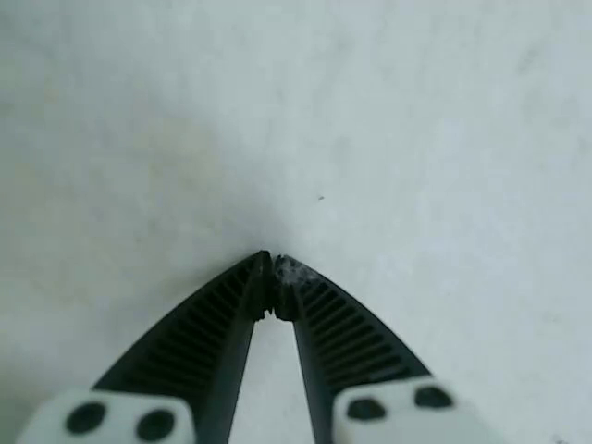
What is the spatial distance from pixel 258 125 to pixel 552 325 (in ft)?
0.512

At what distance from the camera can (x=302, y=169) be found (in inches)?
5.44

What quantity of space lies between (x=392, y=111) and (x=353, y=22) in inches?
1.20

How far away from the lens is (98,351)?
13.7 centimetres

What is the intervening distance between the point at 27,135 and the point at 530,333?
0.203 m

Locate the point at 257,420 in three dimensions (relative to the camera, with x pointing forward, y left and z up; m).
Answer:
(0.164, 0.018, -0.078)

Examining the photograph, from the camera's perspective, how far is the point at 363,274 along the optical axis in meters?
0.154

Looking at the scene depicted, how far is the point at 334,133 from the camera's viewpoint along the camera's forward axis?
0.138m

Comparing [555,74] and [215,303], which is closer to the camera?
[215,303]

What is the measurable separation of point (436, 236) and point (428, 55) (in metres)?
0.064

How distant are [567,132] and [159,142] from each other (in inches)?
5.81

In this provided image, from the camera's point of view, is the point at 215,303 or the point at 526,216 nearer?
the point at 215,303

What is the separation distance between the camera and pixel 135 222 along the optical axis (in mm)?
130

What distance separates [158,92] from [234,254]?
0.181ft

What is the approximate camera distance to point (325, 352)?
9.4cm

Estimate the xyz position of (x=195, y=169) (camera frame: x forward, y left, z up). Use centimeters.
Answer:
(13.0, 3.4, 1.6)

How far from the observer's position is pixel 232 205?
0.136 meters

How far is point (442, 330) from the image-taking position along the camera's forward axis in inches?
6.61

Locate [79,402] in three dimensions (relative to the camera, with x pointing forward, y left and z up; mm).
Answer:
(76, 41, -33)

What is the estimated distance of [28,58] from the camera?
0.113 meters
